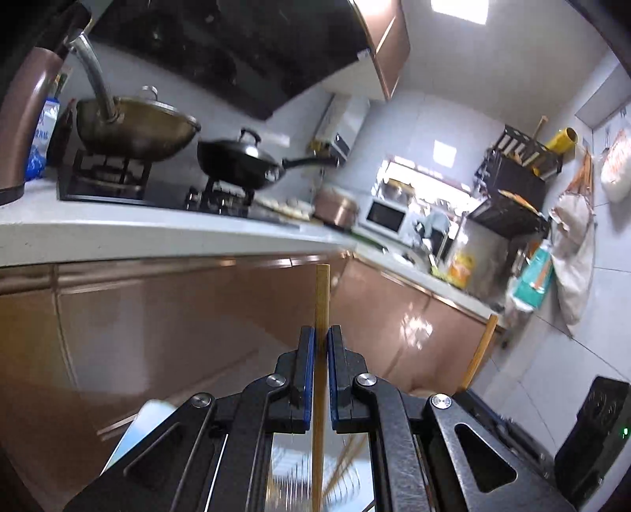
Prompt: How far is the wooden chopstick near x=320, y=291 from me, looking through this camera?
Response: About 12.6 centimetres from the camera.

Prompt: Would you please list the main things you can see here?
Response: There are two pans on a gas stove, a white counter, glossy cabinets, a microwave, a black rack, hanging bags and a black gripper.

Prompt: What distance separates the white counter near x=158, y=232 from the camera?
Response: 26.4 centimetres, roughly.

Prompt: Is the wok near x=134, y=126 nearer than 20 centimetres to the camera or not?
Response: no

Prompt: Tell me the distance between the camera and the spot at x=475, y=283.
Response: About 140.0 centimetres.

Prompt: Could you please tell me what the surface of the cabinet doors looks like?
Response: Glossy, reflective brownish copper

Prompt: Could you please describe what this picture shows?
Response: A black two-jawed gripper holds a thin wooden stick upright in a kitchen with glossy brown cabinets, a white counter and pans on a gas stove.

